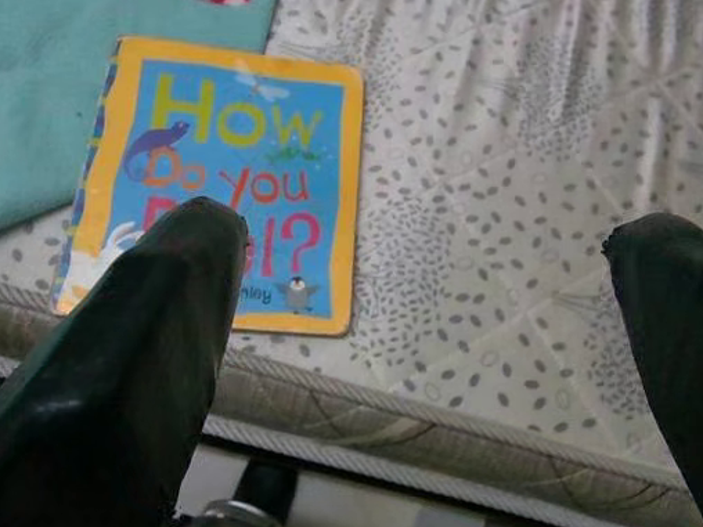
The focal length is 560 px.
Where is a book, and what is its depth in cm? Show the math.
Location: (220, 179)
Edge pixels: (83, 174), (358, 198)
Size in the image = sqrt((358 - 83)**2 + (198 - 174)**2) = 276 px
True size ~ 17.3 cm
Depth = focal length * true size / size in the image = 560 * 17.3 / 276 = 35.1 cm
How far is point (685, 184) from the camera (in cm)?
41.2
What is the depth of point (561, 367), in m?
0.356
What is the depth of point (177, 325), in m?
0.068
